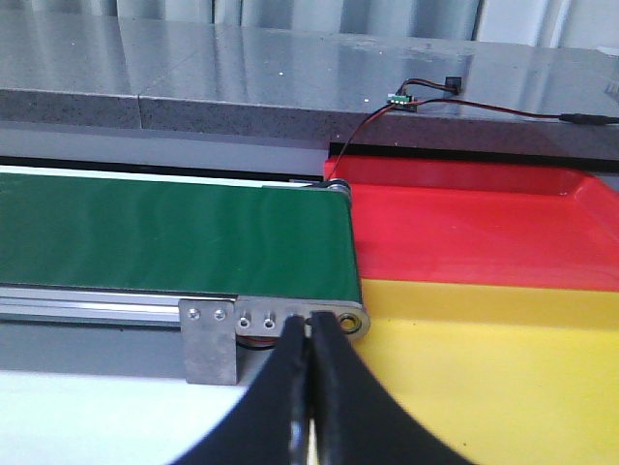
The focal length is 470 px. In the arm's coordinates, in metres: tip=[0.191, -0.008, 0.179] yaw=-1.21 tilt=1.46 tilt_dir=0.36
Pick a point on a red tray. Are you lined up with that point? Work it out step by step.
Red tray: at (439, 222)
Spot straight below the gripper: below the image
Offset right in the image ≈ 0.143 m
Offset up in the image ≈ 0.371 m
Image right, in the arm's axes = (cos(yaw), sin(yaw)) = (cos(-1.21), sin(-1.21)) = (0.353, -0.936)
Image up, in the arm's axes = (-sin(yaw), cos(yaw)) = (0.936, 0.353)
Move = offset right × image right + offset up × image up = 0.143 × (0.353, -0.936) + 0.371 × (0.936, 0.353) = (0.398, -0.003) m
Target = tip + move = (0.191, -0.008) + (0.398, -0.003) = (0.589, -0.011) m
Distance to move = √(0.398² + (-0.003)²) = 0.398 m
Lined up (within 0.02 m)? 0.398 ≥ 0.02, so no
